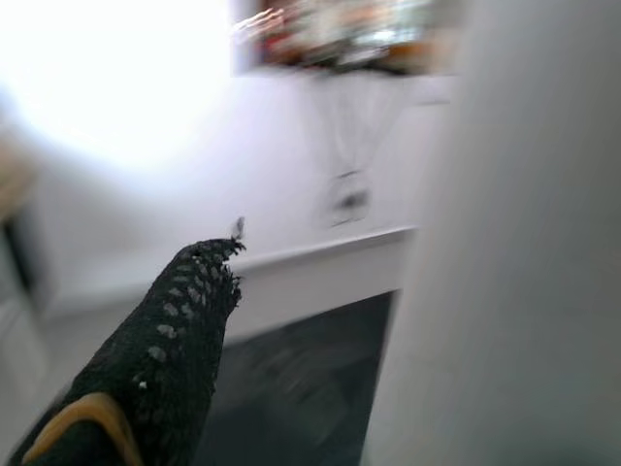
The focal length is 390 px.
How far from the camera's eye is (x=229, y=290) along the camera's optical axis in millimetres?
94

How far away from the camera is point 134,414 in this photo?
6.4 cm

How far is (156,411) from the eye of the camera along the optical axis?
6.7 cm

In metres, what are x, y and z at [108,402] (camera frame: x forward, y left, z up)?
(0.064, 0.034, -0.028)

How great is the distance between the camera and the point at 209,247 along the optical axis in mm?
97

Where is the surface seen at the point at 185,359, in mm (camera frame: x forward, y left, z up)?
(73, 24, -24)

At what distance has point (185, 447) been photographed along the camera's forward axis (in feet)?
0.23

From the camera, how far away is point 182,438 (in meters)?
0.07

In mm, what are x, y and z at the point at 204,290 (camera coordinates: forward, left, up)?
(82, 23, -12)

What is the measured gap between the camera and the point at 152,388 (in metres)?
0.07

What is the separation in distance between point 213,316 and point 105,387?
0.077ft

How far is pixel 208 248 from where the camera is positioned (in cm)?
9.7

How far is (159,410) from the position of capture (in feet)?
0.22
